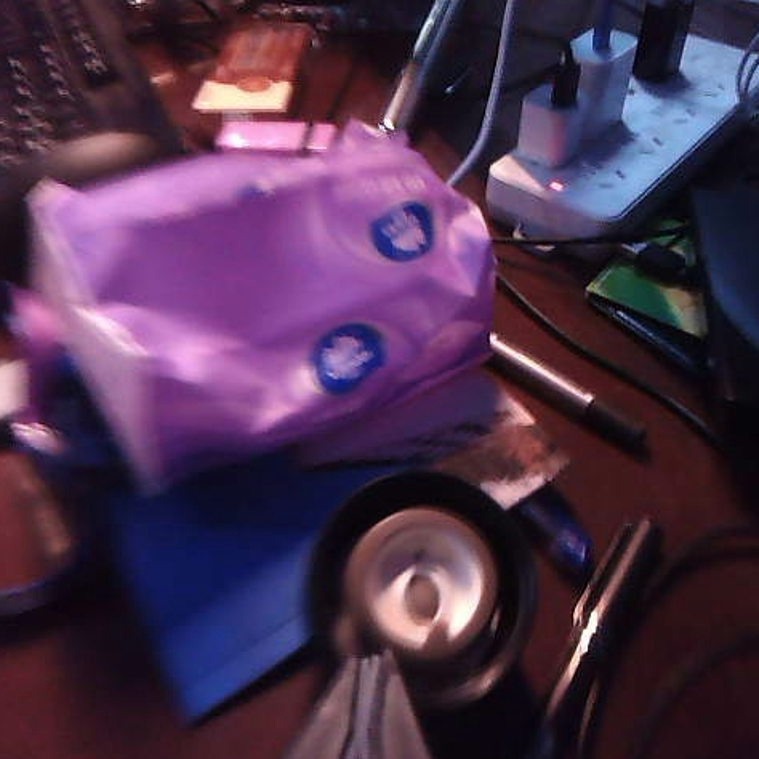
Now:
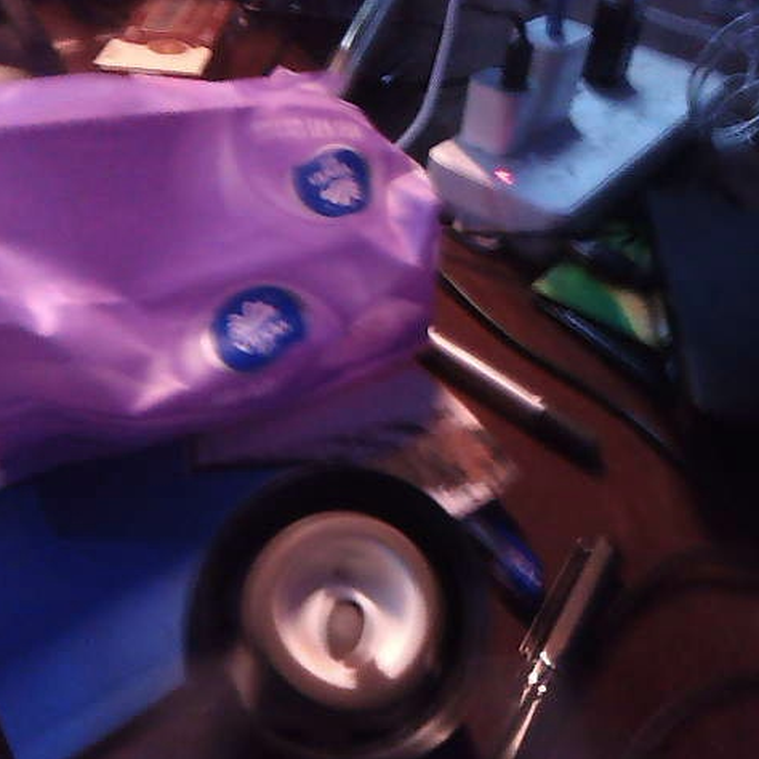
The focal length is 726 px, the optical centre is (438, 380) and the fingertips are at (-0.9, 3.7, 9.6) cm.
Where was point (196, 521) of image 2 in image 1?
[305, 512]
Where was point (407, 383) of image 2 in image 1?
[473, 386]
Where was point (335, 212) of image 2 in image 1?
[404, 257]
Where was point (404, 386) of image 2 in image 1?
[470, 389]
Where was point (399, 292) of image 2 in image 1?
[461, 315]
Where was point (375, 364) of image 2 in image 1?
[444, 375]
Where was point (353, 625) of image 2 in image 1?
[429, 597]
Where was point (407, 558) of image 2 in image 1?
[471, 544]
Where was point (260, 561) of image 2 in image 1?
[356, 550]
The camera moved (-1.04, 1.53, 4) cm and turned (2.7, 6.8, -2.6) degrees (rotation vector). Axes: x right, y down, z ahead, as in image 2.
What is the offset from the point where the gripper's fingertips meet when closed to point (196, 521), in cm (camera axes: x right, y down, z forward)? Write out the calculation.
In image 1: (305, 512)
Lens distortion: small
Corrected for the turn = (305, 512) rotated by (-2.7, -6.8, 2.6) degrees = (205, 544)
Disparity in y = 544 - 521 = 23 px
Pixels from centre = 544 - 380 = 164 px
Depth = (focal length * move down - pixels from centre * move ahead) / disparity = (726 * 1.53 - 164 * 4) / 23 = (1110.78 - 656) / 23 = 454.78 / 23 = 19.8 cm
Right of the camera = (x - centre x) * depth / focal length = (196 - 438) * 19.8 / 726 = -6.6 cm
Down from the camera = (y - centre y) * depth / focal length = (521 - 380) * 19.8 / 726 = 3.8 cm
From the fingertips = (right, down, depth) - fingertips = (-6.6, 3.8, 19.8) - (-0.9, 3.7, 9.6) = (-5.7, 0.1, 10.2) cm
Between the fingers? no
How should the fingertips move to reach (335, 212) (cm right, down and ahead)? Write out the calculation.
In image 1: (404, 257)
Lens distortion: small
Corrected for the turn = (404, 257) rotated by (-2.7, -6.8, 2.6) degrees = (322, 287)
Disparity in y = 287 - 212 = 75 px
Pixels from centre = 287 - 380 = -93 px
Depth = (focal length * move down - pixels from centre * move ahead) / disparity = (726 * 1.53 - (-93) * 4) / 75 = (1110.78 - (-372)) / 75 = 1482.78 / 75 = 19.8 cm
Right of the camera = (x - centre x) * depth / focal length = (335 - 438) * 19.8 / 726 = -2.8 cm
Down from the camera = (y - centre y) * depth / focal length = (212 - 380) * 19.8 / 726 = -4.6 cm
From the fingertips = (right, down, depth) - fingertips = (-2.8, -4.6, 19.8) - (-0.9, 3.7, 9.6) = (-1.9, -8.3, 10.2) cm
Between the fingers? no
